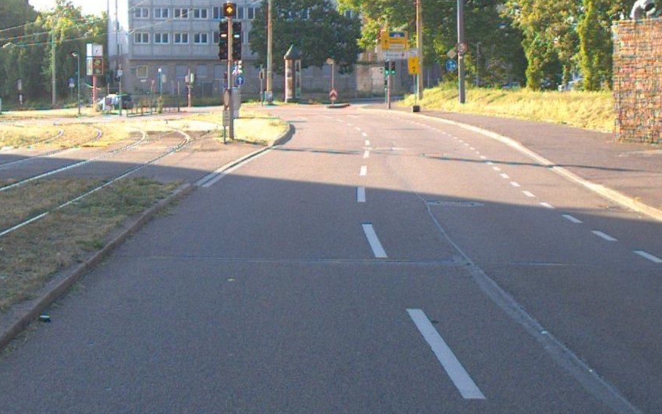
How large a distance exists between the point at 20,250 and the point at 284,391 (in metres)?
5.67

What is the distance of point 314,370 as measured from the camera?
24.8 ft

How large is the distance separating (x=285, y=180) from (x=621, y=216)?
752cm

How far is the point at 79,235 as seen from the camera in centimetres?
1308

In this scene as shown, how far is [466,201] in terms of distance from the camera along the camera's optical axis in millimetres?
19780

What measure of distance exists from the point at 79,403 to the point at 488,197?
14597 mm

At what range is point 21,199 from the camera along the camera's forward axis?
60.0ft

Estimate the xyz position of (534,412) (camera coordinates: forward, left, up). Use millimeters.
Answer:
(6574, -1048, -1007)

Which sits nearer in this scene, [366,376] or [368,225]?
[366,376]

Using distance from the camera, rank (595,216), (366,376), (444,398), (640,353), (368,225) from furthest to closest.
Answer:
1. (595,216)
2. (368,225)
3. (640,353)
4. (366,376)
5. (444,398)

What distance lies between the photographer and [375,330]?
8833 millimetres

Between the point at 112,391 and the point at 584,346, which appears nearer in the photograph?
the point at 112,391

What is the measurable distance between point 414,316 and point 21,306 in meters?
2.88

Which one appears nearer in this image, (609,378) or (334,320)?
(609,378)

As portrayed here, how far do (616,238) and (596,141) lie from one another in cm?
2327

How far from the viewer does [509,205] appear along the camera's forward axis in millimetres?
19112

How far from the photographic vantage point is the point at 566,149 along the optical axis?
34.4 metres

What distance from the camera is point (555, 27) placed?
2773 inches

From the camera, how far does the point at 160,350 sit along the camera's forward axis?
806 centimetres

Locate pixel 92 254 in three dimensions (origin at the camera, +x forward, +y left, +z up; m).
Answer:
(11.90, 2.28, -0.43)

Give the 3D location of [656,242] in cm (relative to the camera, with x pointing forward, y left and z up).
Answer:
(1505, -387, -39)

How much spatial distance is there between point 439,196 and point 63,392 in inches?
548

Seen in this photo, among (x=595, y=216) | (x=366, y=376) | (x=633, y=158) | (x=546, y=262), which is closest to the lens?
(x=366, y=376)
